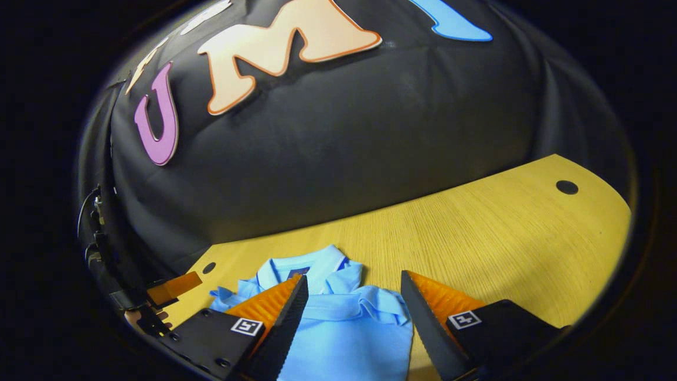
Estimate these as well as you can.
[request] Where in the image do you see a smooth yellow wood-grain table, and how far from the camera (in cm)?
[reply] (493, 238), 17.8 cm
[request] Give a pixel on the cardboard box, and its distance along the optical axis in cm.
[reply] I don't see any cardboard box in this image.
